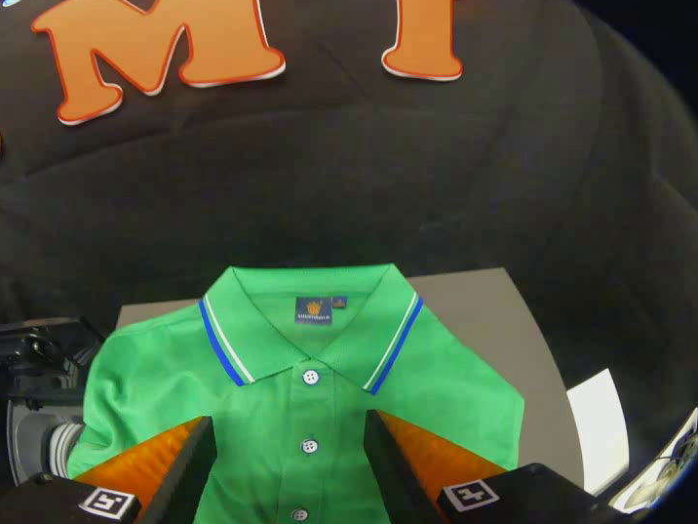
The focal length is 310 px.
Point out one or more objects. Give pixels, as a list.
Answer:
- tabletop [484,304]
- folded green shirt [306,440]

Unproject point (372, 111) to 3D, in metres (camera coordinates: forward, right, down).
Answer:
(0.527, 0.059, -0.323)

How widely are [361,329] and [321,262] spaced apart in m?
0.59

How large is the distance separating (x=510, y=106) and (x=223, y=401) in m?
0.79

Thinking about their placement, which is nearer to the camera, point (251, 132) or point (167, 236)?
point (251, 132)

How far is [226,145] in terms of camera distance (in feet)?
1.66

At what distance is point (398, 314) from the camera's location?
212 mm

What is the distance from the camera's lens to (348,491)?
0.407 feet

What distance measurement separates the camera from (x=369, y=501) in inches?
4.72

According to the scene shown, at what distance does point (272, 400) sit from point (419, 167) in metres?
0.61

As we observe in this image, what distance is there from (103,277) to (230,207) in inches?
16.47

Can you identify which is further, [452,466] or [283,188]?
[283,188]

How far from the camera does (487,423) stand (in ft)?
0.53

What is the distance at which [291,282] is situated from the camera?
8.94 inches

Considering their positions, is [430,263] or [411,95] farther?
[430,263]

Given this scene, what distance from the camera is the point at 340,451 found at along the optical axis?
143 mm

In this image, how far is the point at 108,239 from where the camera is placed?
0.56 m

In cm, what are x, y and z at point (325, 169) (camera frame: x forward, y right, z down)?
(59.9, -4.1, -21.1)
